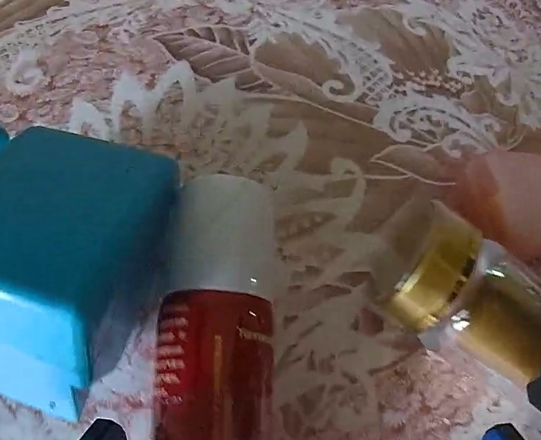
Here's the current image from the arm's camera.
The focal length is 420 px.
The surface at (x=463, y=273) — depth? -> 117 mm
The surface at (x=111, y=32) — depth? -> 182 mm
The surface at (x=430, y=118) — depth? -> 199 mm
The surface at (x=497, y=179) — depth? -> 155 mm
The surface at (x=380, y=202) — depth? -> 169 mm
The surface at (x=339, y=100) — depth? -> 189 mm
